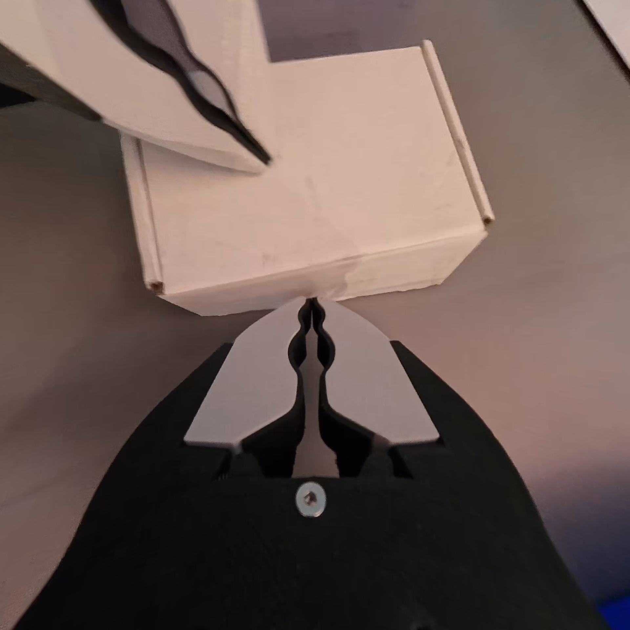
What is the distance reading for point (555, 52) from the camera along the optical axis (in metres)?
0.216

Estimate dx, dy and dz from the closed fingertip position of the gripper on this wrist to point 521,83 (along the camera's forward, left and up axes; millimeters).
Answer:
(63, -164, 176)

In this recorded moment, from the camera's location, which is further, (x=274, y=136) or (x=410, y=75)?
(x=410, y=75)

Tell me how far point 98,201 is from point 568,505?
0.338m

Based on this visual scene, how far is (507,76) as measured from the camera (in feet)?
0.683

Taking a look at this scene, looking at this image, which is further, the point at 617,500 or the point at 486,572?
the point at 617,500

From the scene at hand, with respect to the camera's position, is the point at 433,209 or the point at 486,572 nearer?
the point at 486,572

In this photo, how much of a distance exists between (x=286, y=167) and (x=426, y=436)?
0.118 meters

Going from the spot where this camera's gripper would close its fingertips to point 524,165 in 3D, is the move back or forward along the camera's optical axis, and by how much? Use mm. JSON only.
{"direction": "forward", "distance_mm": 50}

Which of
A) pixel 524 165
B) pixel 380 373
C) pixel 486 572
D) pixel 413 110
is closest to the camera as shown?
pixel 486 572

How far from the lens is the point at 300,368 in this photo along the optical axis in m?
0.158

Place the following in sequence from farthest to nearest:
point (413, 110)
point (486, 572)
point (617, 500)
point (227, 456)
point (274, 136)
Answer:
point (617, 500) > point (413, 110) > point (274, 136) > point (227, 456) > point (486, 572)

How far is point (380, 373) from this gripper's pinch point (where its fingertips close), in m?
0.070

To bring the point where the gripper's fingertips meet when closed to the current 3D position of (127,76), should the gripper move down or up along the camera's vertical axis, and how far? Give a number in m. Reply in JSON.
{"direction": "up", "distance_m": 0.063}

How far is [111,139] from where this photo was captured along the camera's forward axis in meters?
0.173

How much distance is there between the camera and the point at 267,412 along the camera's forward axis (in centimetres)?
7.1

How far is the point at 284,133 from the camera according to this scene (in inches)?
4.82

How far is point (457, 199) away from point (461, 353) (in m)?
0.094

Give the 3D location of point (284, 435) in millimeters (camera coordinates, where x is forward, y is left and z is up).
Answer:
(70, 8, -32)

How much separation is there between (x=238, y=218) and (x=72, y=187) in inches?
5.29

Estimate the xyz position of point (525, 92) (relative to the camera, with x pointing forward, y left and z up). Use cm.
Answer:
(20.7, -16.5, 17.5)

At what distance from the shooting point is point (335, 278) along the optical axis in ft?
0.432

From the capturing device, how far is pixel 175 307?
0.517ft

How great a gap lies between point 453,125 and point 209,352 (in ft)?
0.568

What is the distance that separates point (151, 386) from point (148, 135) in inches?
4.81

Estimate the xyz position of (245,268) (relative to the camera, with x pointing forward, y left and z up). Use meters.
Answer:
(0.112, 0.029, 0.019)

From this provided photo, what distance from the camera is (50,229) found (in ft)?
0.524
